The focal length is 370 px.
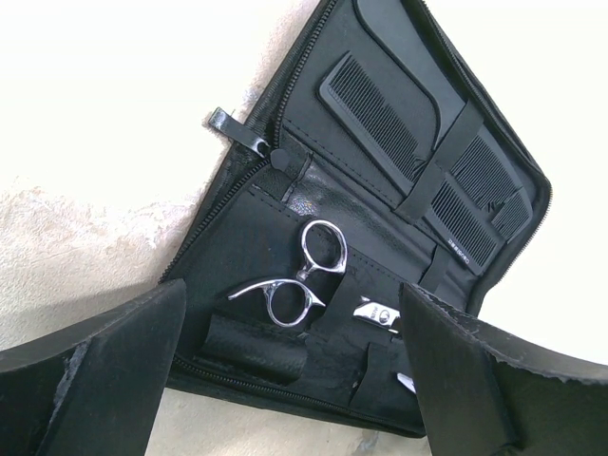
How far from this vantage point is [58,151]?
0.416ft

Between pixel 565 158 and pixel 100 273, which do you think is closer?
pixel 100 273

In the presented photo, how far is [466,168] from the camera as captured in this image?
0.239 meters

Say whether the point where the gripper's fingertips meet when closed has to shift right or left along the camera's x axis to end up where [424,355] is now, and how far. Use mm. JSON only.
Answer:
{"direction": "right", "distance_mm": 44}

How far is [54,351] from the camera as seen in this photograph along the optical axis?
0.256 feet

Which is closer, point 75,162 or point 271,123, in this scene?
point 75,162

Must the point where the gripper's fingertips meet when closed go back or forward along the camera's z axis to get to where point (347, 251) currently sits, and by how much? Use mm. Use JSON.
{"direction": "forward", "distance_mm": 44}

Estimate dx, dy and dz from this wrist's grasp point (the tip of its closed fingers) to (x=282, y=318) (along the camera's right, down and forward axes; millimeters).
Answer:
(-5, 17, 25)

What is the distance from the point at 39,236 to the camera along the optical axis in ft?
0.411

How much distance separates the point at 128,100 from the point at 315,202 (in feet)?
0.296

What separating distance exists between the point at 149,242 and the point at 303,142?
80mm

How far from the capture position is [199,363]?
0.153m

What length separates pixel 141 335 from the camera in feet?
0.358

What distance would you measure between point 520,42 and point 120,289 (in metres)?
0.345

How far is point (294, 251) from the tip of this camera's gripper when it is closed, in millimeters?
31

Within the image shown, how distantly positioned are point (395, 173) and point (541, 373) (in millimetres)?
156

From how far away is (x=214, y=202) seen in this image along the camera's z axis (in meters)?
0.156

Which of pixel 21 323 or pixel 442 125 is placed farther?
pixel 442 125

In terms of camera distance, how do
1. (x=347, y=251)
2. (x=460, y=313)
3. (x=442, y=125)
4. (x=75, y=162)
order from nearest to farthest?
(x=460, y=313)
(x=75, y=162)
(x=347, y=251)
(x=442, y=125)

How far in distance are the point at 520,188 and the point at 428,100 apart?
0.122m

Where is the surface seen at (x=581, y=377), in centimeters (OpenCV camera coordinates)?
(4.2, 2.3, 5.7)

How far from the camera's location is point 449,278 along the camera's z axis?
0.249 meters

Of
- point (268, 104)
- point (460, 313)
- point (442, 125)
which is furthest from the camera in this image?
point (442, 125)

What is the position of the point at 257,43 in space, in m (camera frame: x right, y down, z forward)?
(-0.024, -0.086, 0.168)

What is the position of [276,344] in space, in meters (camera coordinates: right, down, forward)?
(-0.015, 0.052, 0.170)

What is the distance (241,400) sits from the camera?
168mm

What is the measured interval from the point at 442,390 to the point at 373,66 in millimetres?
148
